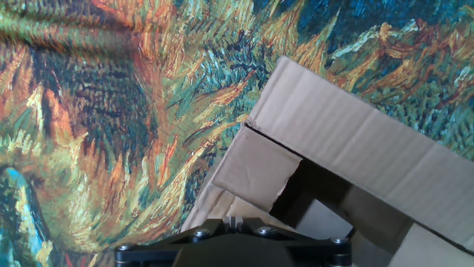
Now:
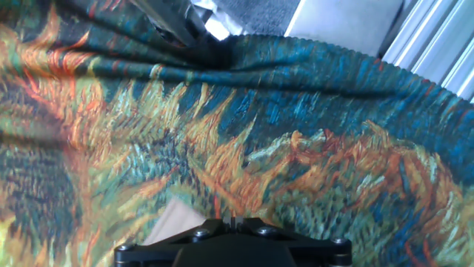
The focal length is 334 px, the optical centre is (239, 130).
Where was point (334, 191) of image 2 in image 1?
[429, 86]
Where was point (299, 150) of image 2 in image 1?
[389, 45]
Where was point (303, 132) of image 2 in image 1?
[392, 24]
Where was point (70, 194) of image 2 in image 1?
[144, 106]
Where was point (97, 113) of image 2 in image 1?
[167, 19]
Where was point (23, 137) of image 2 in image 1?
[92, 47]
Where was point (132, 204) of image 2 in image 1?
[208, 113]
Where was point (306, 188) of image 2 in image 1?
[397, 84]
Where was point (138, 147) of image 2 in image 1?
[212, 54]
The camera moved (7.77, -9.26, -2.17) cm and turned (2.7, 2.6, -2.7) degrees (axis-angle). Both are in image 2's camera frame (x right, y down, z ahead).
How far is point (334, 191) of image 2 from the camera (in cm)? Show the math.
Same point in image 1: (429, 86)
Lens distortion: small
Without the rotation = (429, 86) rotated by (-2.7, -2.6, 2.7) degrees = (410, 111)
Shift in y = 111 - 191 = -80 px
Pixels from centre = 111 - 130 = -19 px
Depth = (focal length · move down - pixels from centre · move ahead) / shift = (334 · (-9.26) - (-19) · (-2.17)) / (-80) = (-3092.84 - 41.23) / (-80) = -3134.07 / (-80) = 39.2 cm
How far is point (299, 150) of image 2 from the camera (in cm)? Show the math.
Same point in image 1: (389, 45)
Lens distortion: small
Without the rotation = (389, 45) rotated by (-2.7, -2.6, 2.7) degrees = (373, 70)
Shift in y = 70 - 150 = -80 px
Pixels from centre = 70 - 130 = -60 px
Depth = (focal length · move down - pixels from centre · move ahead) / shift = (334 · (-9.26) - (-60) · (-2.17)) / (-80) = (-3092.84 - 130.2) / (-80) = -3223.04 / (-80) = 40.3 cm
